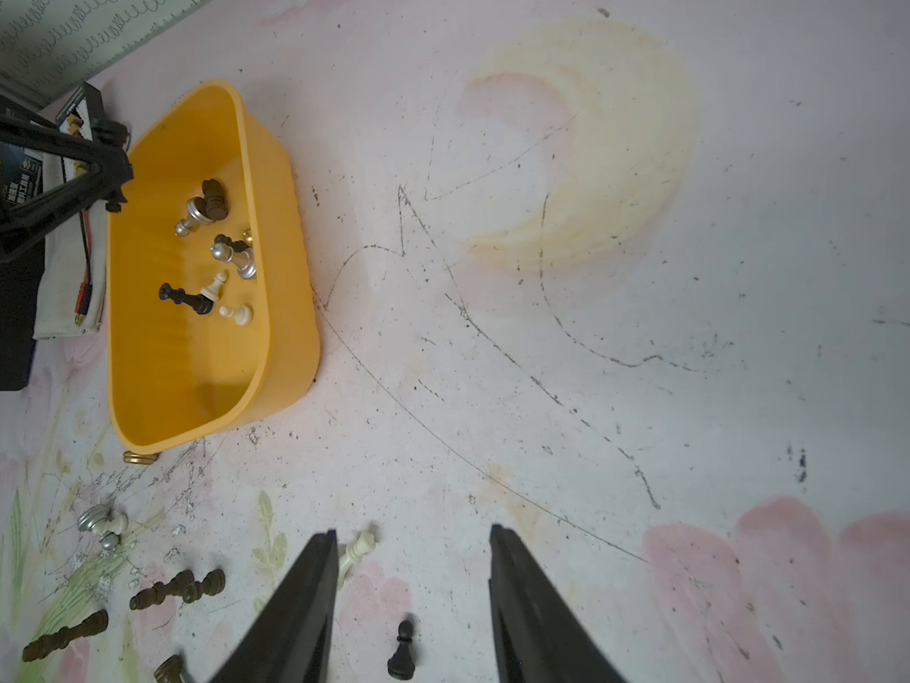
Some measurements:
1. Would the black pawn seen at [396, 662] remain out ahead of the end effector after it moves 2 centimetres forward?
Yes
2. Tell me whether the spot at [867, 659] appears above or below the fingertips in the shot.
Below
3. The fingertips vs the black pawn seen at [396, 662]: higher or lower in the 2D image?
Higher
